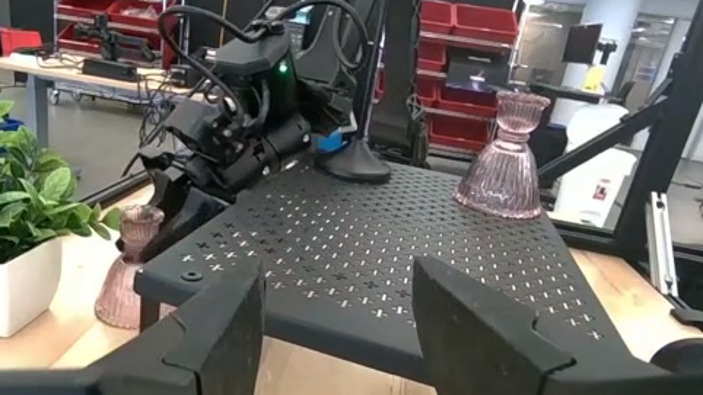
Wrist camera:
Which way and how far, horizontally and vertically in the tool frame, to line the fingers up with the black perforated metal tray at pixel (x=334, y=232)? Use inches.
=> Right: 0.4in, down: 2.4in.
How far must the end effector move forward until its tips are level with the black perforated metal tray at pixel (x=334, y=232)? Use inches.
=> 6.5in.
